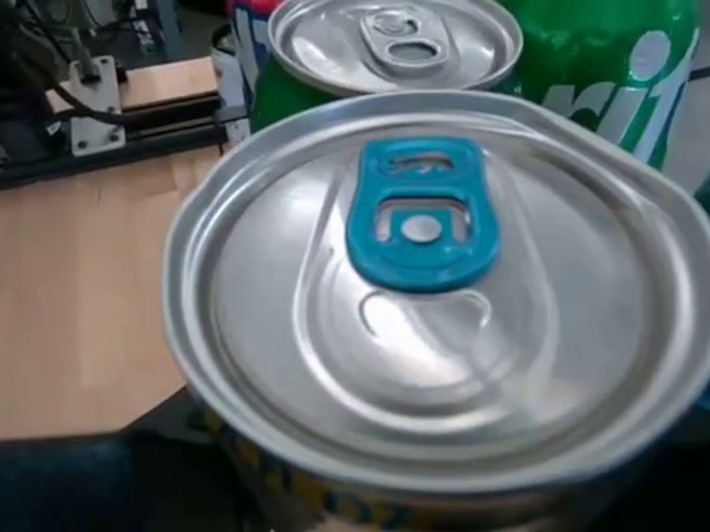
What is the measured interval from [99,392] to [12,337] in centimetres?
9.0

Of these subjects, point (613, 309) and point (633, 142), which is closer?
point (613, 309)

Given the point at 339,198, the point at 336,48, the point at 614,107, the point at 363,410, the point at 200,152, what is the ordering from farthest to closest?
the point at 200,152 → the point at 614,107 → the point at 336,48 → the point at 339,198 → the point at 363,410

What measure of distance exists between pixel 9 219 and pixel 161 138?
15.8cm

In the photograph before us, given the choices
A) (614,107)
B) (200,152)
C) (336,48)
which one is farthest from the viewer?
(200,152)

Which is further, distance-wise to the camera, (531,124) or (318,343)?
(531,124)

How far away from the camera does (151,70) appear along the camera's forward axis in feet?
1.96

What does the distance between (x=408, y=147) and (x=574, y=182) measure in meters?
0.03

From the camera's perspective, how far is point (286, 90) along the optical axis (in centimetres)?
9.9

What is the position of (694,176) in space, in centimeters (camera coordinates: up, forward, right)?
(32.1, 172.7, 121.5)

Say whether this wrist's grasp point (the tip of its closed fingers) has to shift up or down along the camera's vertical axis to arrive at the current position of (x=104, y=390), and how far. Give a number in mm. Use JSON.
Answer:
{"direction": "down", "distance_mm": 68}

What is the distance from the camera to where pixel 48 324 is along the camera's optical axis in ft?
1.18

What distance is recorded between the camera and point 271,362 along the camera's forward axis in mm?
60

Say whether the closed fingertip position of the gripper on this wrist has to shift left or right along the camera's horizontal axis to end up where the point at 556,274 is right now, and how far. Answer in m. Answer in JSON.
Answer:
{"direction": "right", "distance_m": 0.018}

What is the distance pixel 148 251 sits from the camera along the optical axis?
410 mm

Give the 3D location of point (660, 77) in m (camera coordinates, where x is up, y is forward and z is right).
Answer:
(0.049, 0.125, 0.079)

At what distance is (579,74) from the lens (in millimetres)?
123

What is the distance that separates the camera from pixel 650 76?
0.12 metres

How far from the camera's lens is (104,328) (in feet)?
1.18

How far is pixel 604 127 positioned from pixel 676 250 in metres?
0.08

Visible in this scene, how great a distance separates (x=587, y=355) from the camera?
59 mm

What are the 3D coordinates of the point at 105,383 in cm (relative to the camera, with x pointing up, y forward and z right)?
(-8.2, 33.2, -17.4)

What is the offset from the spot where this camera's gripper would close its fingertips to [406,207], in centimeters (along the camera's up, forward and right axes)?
(2.7, -3.8, -0.1)

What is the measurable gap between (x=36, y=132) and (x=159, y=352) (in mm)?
260

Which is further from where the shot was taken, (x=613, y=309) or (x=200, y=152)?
(x=200, y=152)

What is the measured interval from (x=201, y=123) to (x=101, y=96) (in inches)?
4.64

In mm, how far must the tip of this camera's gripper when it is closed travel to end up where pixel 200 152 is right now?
446
